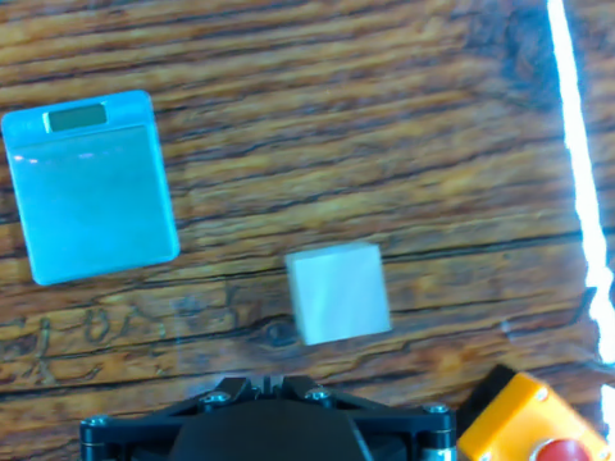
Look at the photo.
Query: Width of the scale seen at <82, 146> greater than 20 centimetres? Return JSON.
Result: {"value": false}
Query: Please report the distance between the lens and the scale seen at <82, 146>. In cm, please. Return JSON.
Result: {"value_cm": 42.0}
